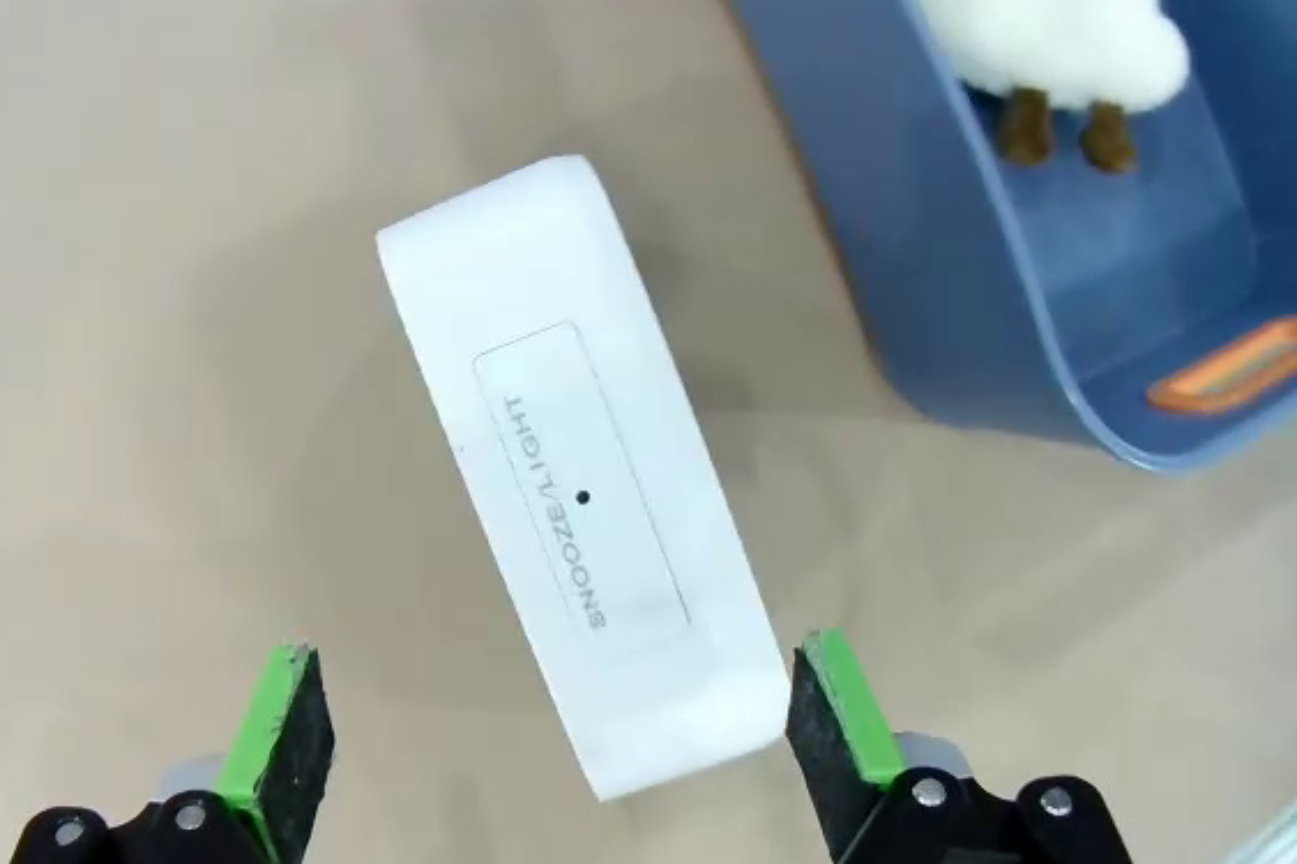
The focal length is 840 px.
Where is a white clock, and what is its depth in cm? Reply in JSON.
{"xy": [574, 540], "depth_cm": 15.9}
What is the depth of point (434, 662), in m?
0.229
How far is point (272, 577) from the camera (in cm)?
22.6
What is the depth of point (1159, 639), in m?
0.246
